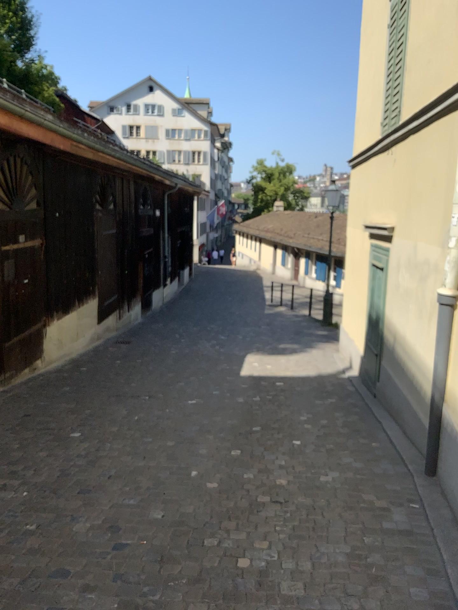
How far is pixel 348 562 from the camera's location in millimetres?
2689

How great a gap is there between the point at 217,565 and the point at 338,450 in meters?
2.06

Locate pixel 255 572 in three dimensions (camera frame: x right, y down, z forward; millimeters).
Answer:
(129, 1369, 2615)

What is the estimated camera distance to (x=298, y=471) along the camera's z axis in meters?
3.98

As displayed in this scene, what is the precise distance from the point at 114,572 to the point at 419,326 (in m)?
3.01

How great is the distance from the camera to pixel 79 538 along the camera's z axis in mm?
2930

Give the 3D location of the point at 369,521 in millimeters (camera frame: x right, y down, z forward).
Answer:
(854, 1337, 3139)

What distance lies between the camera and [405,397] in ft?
15.2

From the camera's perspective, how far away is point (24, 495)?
3.54 meters

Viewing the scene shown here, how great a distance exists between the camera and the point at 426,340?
4.11m

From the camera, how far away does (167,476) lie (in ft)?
12.8

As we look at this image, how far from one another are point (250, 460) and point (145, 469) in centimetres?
86

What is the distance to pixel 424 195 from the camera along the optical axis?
4.47 meters

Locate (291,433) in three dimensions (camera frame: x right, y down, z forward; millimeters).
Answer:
(587, 1257, 4945)

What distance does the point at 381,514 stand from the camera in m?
3.23
